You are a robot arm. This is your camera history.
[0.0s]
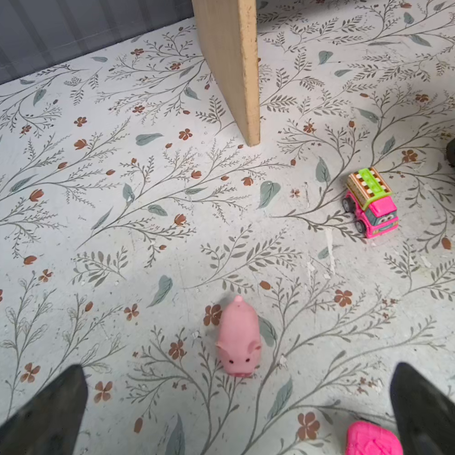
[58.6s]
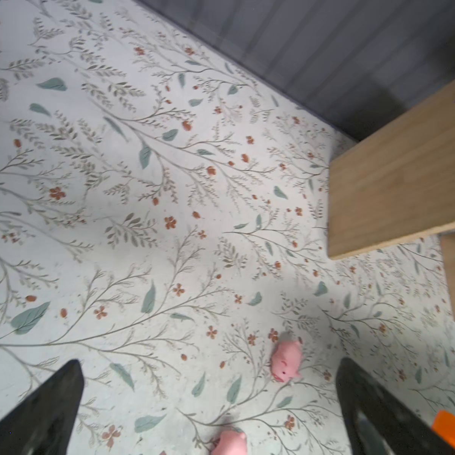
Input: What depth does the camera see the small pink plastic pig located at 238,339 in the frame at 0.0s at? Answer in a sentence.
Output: The small pink plastic pig located at 238,339 in the frame at 0.0s lies at roughly 20.9 cm from the camera.
